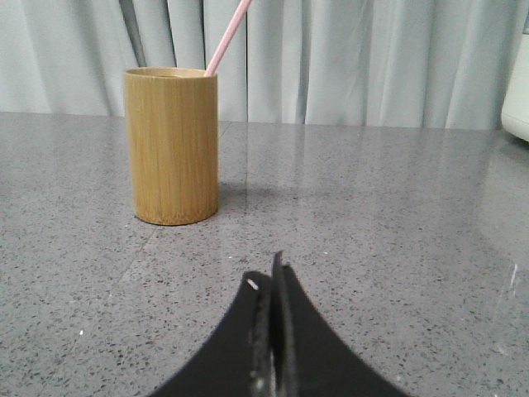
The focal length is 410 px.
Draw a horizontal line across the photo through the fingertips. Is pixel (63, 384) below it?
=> Yes.
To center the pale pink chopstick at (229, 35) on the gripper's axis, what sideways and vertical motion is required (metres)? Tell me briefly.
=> It's 0.032 m left and 0.071 m up.
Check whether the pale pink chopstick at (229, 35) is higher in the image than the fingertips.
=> Yes.
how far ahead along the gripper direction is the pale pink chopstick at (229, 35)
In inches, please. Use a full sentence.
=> Counting only the direction the gripper points, the pale pink chopstick at (229, 35) is ahead of the jaw tips by 10.4 in.
